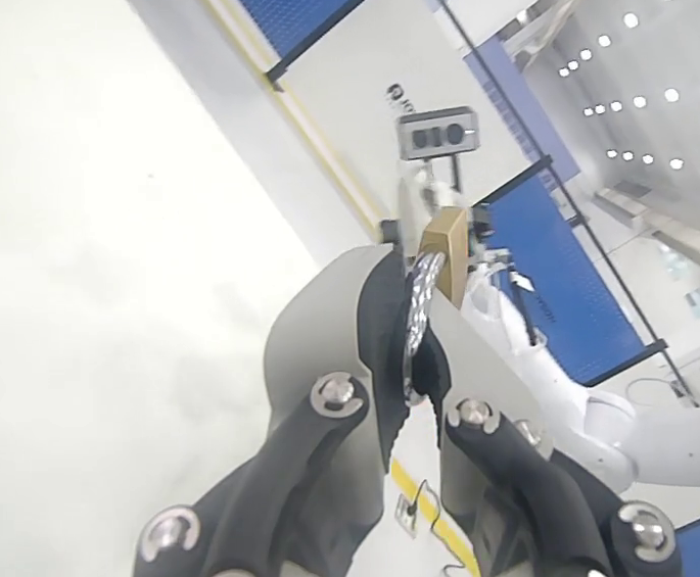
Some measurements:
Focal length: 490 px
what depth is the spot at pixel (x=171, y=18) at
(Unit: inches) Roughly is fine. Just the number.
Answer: 101
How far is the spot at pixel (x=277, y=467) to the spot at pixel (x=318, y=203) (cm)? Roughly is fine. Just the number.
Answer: 284
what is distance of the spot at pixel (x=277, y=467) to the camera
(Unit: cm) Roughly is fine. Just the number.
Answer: 8
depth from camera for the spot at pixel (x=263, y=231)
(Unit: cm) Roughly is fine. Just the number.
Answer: 70
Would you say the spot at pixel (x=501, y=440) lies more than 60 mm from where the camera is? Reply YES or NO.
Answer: YES
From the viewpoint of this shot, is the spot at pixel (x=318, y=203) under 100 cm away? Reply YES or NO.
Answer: NO
